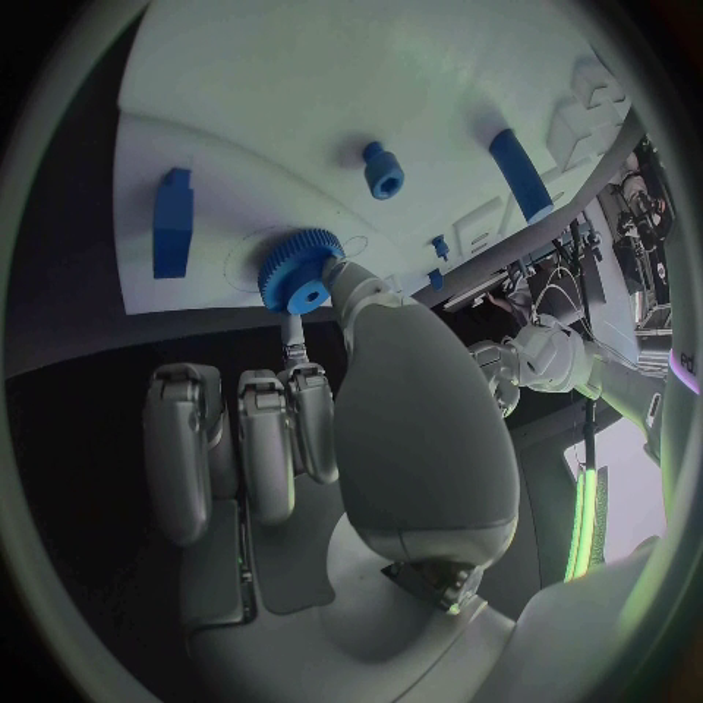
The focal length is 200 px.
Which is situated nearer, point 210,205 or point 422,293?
point 210,205

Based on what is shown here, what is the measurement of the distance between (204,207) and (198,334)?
0.523 ft

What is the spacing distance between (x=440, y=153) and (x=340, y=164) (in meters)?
0.05

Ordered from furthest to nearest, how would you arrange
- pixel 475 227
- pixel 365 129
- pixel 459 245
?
pixel 459 245 > pixel 475 227 > pixel 365 129

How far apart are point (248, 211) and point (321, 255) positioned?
0.172 feet

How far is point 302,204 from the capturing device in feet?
0.29

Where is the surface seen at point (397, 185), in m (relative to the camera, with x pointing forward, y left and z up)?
(0.062, -0.019, 0.049)

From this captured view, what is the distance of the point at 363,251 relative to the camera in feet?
0.52

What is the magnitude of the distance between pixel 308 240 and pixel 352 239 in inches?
1.58

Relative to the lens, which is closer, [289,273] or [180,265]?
[180,265]

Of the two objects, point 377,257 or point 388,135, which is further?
point 377,257

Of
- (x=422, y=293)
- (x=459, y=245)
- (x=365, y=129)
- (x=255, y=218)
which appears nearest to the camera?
(x=365, y=129)

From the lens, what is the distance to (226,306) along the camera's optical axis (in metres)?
0.14

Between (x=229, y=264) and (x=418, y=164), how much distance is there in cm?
11.2

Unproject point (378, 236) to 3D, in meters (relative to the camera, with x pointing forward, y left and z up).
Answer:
(0.144, -0.026, 0.072)

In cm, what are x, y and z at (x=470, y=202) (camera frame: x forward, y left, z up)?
(13.4, -10.9, 10.3)

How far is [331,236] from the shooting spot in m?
0.12

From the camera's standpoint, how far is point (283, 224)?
97 mm

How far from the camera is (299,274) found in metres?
0.12

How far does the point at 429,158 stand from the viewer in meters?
0.07

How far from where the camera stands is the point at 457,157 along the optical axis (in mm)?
72

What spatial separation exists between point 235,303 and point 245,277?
0.109ft

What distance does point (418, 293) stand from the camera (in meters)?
0.39
